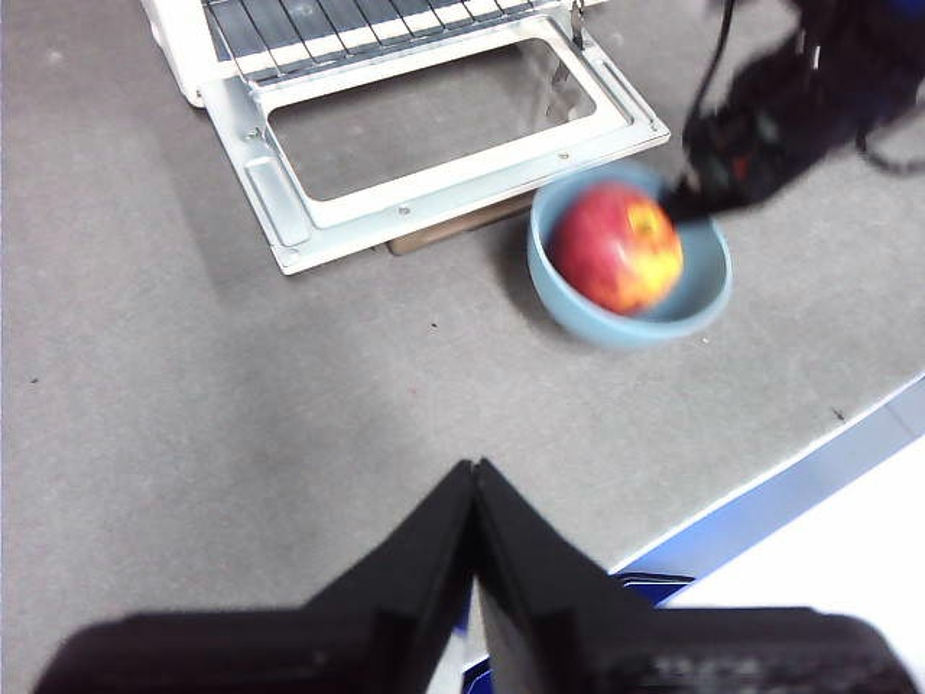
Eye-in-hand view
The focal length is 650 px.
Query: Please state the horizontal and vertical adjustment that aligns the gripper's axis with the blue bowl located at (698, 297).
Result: Right by 13.9 cm / down by 4.3 cm.
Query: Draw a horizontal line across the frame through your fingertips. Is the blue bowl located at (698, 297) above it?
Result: Yes.
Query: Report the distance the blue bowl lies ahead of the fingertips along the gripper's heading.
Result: 29.0 cm.
